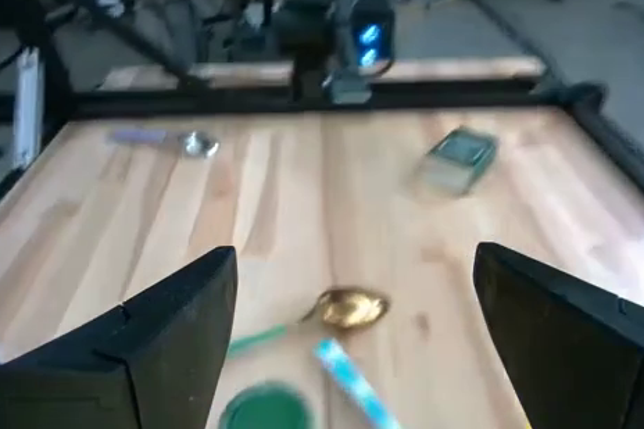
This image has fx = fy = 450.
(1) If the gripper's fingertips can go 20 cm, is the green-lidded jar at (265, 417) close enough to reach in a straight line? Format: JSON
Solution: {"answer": true}
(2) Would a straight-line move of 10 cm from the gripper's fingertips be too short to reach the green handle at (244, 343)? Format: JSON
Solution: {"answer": true}
